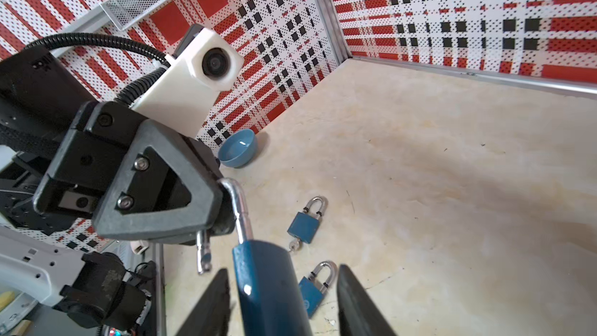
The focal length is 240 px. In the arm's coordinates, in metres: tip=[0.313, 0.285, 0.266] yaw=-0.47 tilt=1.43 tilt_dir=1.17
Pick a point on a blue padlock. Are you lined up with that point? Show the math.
Blue padlock: pixel (272, 299)
Spot straight below the gripper: (277, 283)
Error right in the picture ~ 0.003 m
Error up in the picture ~ -0.011 m
Picture right, in the arm's axes = (cos(yaw), sin(yaw)) = (cos(-0.47), sin(-0.47)) = (0.892, -0.453)
Picture up, in the arm's axes = (-sin(yaw), cos(yaw)) = (0.453, 0.892)
Move = error right * picture right + error up * picture up = 0.003 * (0.892, -0.453) + (-0.011) * (0.453, 0.892) = (-0.002, -0.011) m
Target = tip + move = (0.313, 0.285) + (-0.002, -0.011) = (0.311, 0.274) m
Distance to move = sqrt((-0.002)**2 + (-0.011)**2) = 0.011 m
Lined up (within 0.02 m)? 0.011 < 0.02, so yes
